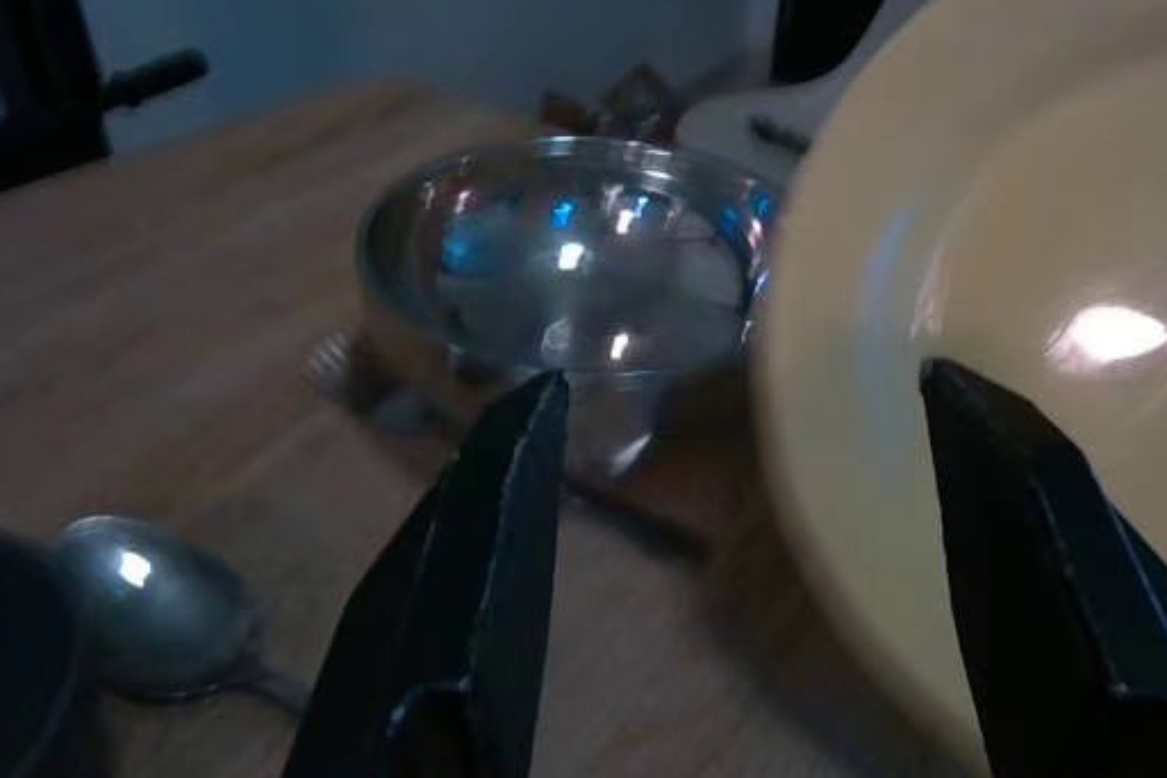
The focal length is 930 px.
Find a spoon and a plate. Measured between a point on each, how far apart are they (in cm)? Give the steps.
Spoon: pixel (171, 613), depth ≈ 25.6 cm
Plate: pixel (1097, 185), depth ≈ 19.0 cm
Difference in the image plane ≈ 25.3 cm
Depth difference = 25.6 - 19.0 = 6.6 cm
Distance = √(difference in the image plane² + depth difference²) = √(25.3² + 6.6²) = 26.1 cm
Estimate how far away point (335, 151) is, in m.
0.562
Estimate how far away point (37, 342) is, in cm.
38.3
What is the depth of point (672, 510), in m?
0.323
